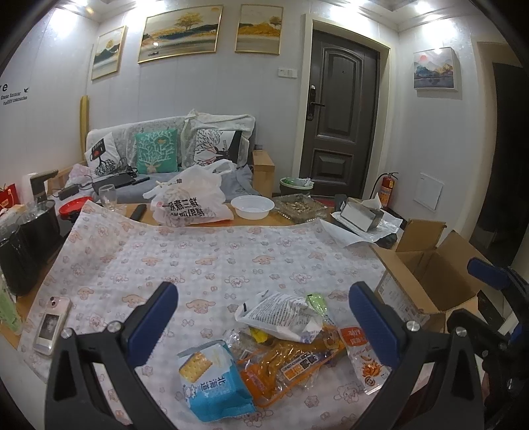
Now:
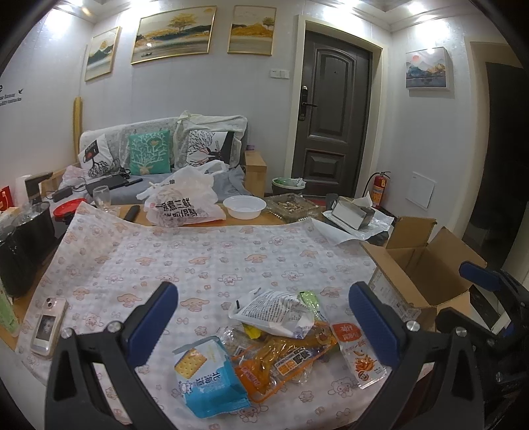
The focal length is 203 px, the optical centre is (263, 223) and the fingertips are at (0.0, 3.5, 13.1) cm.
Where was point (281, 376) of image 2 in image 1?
[287, 381]
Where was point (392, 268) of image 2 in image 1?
[402, 272]
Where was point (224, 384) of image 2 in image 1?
[230, 389]
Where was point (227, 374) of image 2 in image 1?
[233, 379]
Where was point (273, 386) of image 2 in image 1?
[279, 391]
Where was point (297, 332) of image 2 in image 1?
[304, 337]
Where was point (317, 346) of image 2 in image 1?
[324, 350]
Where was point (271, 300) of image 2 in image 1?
[279, 304]
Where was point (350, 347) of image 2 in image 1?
[357, 352]
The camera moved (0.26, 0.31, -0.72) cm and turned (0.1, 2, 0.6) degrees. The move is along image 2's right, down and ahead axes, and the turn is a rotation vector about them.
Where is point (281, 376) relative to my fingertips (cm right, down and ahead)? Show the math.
In image 1: (287, 381)
Lens distortion: too large to triangulate
Estimated depth ≈ 20.6 cm
Right of the camera ≈ 2.3 cm
Down from the camera ≈ 19.6 cm
From the fingertips = (right, down, depth) − fingertips = (2.3, 19.6, 20.6) − (0.0, 3.5, 13.1) = (2.3, 16.1, 7.5) cm
Between the fingers? no
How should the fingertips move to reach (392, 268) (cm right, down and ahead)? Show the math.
In image 1: (402, 272)
Lens distortion: too large to triangulate
Estimated depth ≈ 25.5 cm
Right of the camera ≈ 19.4 cm
Down from the camera ≈ 6.7 cm
From the fingertips = (right, down, depth) − fingertips = (19.4, 6.7, 25.5) − (0.0, 3.5, 13.1) = (19.4, 3.2, 12.4) cm
Between the fingers? no
